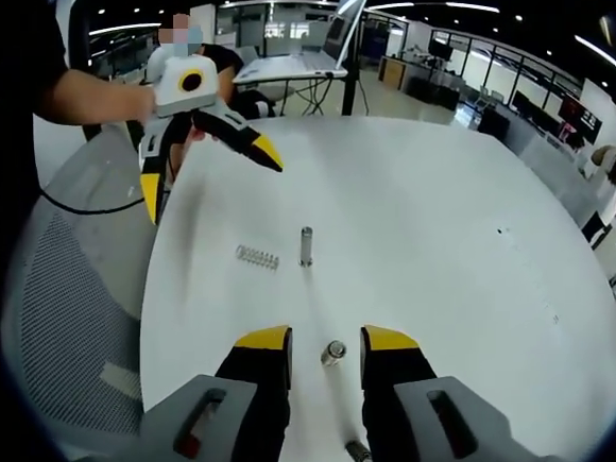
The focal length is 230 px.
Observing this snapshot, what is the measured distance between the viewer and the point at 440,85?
3.213 m

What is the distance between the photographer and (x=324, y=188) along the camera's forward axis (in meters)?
0.365

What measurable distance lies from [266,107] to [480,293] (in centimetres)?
126.2

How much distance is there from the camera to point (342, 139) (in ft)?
1.619

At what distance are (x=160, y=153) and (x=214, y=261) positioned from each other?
14.5 centimetres

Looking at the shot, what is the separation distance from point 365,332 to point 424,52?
5480 mm

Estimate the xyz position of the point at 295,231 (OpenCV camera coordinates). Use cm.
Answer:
(-1.6, 0.0, 30.1)

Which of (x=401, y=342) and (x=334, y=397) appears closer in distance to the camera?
(x=401, y=342)

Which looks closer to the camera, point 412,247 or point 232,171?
point 412,247

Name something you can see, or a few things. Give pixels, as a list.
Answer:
- mesh chair [66, 300]

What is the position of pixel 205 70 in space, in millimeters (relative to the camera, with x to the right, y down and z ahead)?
(-105, -159, 165)

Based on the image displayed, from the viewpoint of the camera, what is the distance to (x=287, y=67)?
18.41 inches

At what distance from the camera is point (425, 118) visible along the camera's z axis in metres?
2.751

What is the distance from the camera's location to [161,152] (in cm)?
17.8

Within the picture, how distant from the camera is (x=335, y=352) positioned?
0.522 feet

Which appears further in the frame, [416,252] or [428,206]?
[428,206]

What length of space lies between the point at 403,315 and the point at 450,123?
152.67 inches

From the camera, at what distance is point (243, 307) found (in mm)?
226
